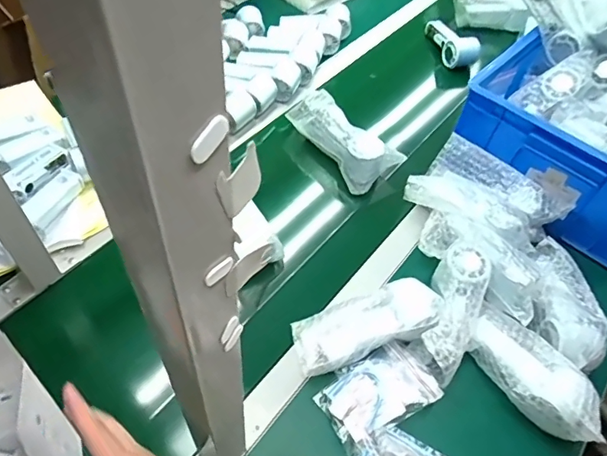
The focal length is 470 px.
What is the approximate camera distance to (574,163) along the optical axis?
0.653m

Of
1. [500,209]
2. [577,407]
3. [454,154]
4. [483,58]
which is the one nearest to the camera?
[577,407]

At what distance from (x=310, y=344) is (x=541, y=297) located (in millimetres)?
324

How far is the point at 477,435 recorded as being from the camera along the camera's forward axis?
1.922ft

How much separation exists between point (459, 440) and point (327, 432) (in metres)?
0.184

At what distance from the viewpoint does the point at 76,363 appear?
0.547 m

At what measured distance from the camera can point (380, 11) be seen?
54.47 inches

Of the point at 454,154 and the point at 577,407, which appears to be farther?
the point at 454,154

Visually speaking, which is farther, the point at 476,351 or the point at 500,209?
the point at 500,209

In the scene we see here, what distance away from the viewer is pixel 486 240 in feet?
2.135

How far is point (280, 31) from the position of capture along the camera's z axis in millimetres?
997

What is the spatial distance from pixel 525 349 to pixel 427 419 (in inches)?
6.01

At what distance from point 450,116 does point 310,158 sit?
0.251 meters

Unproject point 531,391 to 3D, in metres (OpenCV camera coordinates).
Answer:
(0.259, 0.186, 0.537)

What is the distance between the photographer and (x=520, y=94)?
79.4cm

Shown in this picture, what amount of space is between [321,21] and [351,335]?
712mm

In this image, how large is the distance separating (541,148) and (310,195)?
400 millimetres

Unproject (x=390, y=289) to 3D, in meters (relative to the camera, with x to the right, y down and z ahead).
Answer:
(0.110, 0.078, 0.602)

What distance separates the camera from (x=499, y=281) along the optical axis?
2.078 ft

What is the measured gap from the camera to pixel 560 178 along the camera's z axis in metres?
0.708

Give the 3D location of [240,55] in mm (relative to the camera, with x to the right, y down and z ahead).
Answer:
(-127, -347, 948)

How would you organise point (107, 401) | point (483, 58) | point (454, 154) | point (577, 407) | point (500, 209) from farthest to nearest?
point (483, 58) > point (454, 154) > point (500, 209) > point (107, 401) > point (577, 407)
